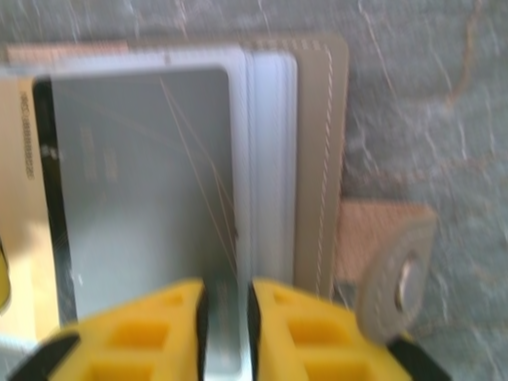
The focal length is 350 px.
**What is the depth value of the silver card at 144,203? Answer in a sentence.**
From the look of it, the silver card at 144,203 is 9.2 cm from the camera.

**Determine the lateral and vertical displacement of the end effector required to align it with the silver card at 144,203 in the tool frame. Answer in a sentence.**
The lateral and vertical move bringing the gripper in line with the silver card at 144,203 is 2.2 cm to the left and 2.3 cm up.

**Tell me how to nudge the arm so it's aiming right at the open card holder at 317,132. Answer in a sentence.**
Before approaching the open card holder at 317,132, the arm must first move 2.1 cm to the right and 4.3 cm up.

